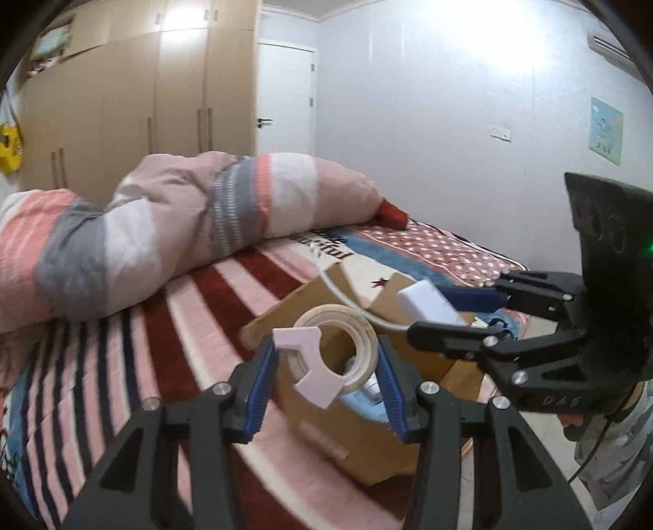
extra depth of point (311, 127) over point (252, 88): 44.1in
depth to point (208, 443): 2.0in
point (466, 289) depth from viewpoint: 6.1in
viewer distance to point (353, 261): 25.7in
point (342, 443) distance to camera: 7.3in
3D distance between point (353, 261) and point (342, 443): 19.9in
3D dist point (252, 88) to point (466, 289): 90.3in
